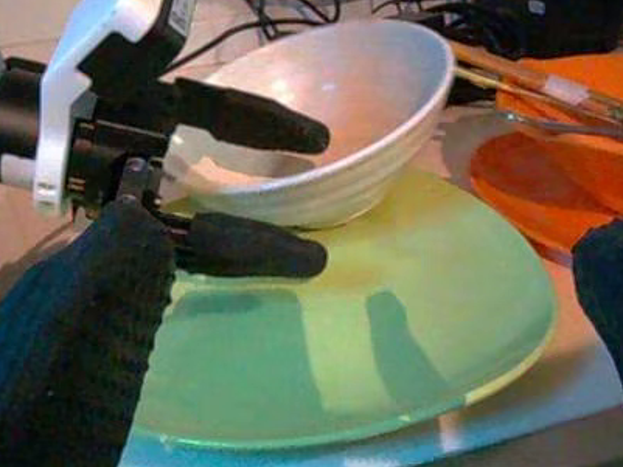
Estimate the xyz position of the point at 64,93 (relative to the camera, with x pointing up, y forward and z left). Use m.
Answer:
(0.050, 0.223, 0.088)

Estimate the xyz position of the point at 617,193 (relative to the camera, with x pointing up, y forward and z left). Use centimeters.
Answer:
(2.0, 29.1, -14.9)

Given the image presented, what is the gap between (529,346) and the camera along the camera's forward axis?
22.5 centimetres

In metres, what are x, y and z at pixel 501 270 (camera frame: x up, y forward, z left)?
(-0.016, 0.274, -0.085)

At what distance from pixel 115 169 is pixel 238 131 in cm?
7.4

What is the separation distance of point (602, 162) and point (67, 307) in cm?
25.6

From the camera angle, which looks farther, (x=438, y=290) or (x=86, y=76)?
(x=438, y=290)

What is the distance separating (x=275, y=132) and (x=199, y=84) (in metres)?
0.043

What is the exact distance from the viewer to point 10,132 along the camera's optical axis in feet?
0.796

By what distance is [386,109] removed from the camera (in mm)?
342

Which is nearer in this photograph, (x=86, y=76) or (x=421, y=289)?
(x=86, y=76)

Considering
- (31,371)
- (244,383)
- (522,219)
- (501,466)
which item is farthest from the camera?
(522,219)

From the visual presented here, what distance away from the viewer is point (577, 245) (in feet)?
0.323

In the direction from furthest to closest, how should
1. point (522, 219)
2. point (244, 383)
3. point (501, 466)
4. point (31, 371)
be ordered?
point (522, 219) > point (244, 383) > point (501, 466) > point (31, 371)

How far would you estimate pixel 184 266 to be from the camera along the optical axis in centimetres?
25.4

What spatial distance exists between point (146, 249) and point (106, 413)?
23 mm

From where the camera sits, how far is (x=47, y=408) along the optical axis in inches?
2.57

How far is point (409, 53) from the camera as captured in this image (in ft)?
1.075

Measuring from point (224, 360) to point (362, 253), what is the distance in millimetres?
91

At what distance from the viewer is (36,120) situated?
24.2cm

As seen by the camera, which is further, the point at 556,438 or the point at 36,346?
the point at 556,438

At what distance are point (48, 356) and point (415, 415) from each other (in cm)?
15.2

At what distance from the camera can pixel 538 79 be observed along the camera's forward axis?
0.349 metres
